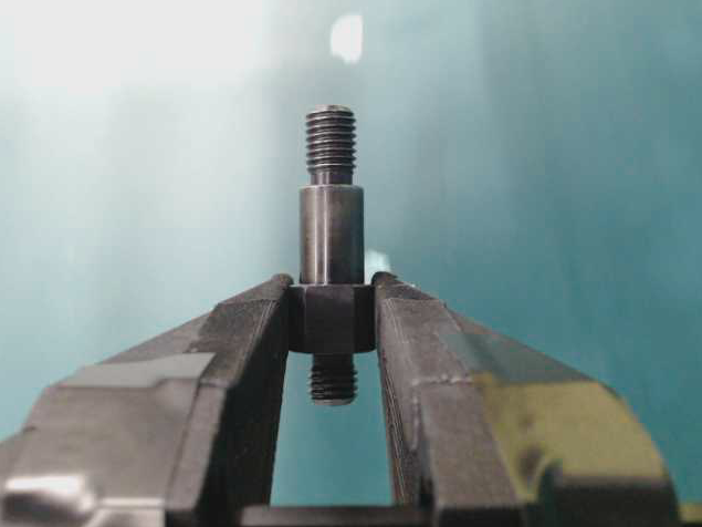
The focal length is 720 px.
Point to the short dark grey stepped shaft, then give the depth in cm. (332, 235), 15.4 centimetres
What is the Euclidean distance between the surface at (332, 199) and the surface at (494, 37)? About 14.4 centimetres.
